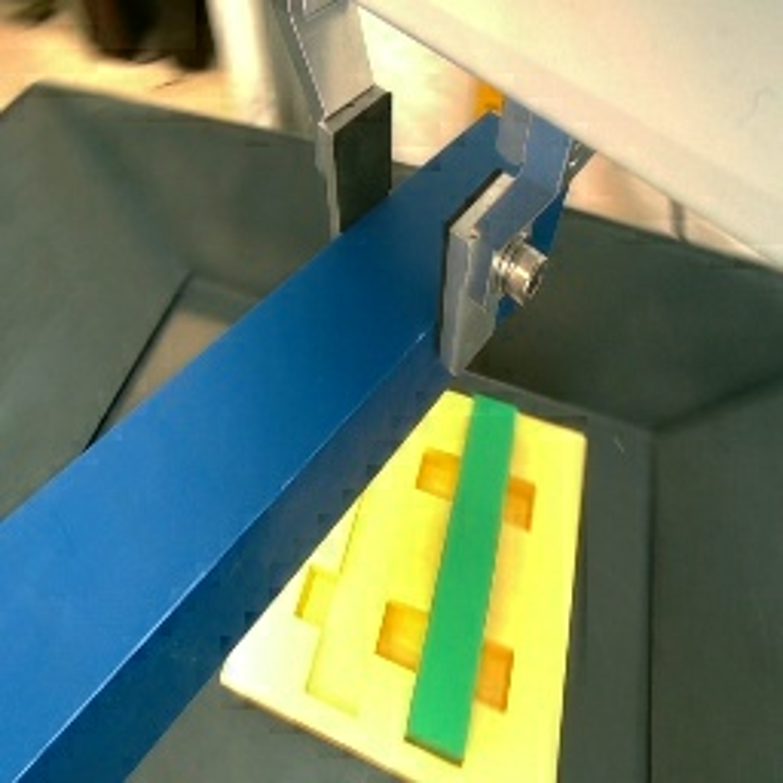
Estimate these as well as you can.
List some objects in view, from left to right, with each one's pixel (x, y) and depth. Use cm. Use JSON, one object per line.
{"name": "yellow board", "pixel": [337, 649], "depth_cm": 34.4}
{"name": "green strip", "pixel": [438, 720], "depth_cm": 29.8}

